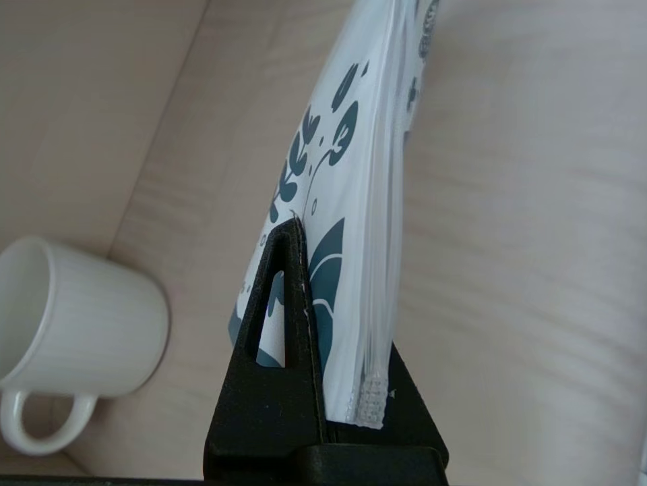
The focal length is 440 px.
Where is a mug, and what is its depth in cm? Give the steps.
Position in the image: (67, 322)
Opposite edges: (19, 450), (96, 257)
Size in the image = √((96 - 19)² + (450 - 257)²) = 208 px
True size ≈ 12.1 cm
Distance = focal length × true size / size in the image = 440 × 12.1 / 208 = 25.6 cm
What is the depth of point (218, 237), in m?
0.318
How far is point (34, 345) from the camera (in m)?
0.235
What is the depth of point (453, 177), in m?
0.237
